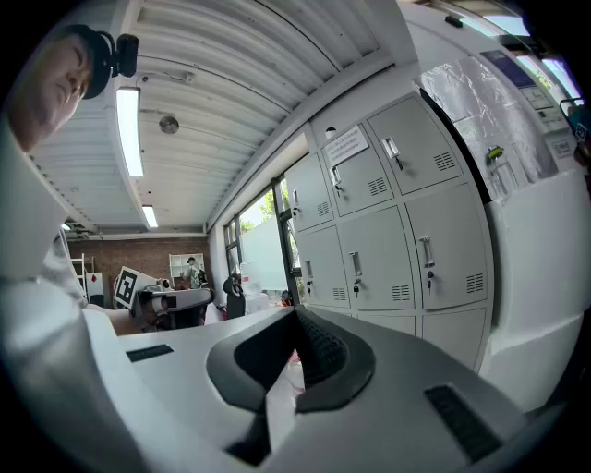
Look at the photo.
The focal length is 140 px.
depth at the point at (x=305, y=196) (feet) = 2.7
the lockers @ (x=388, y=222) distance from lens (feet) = 1.6
